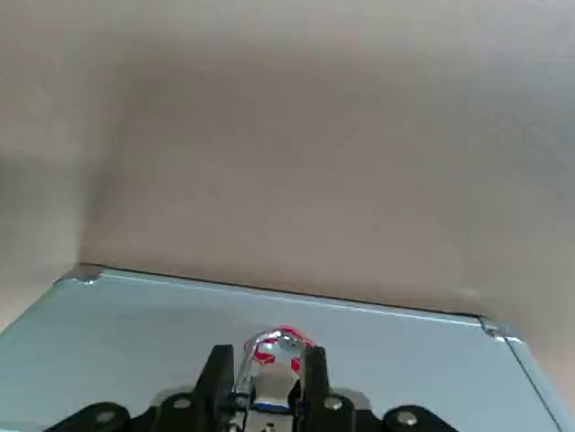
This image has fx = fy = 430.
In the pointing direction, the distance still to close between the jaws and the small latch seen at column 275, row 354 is 2.4 centimetres.
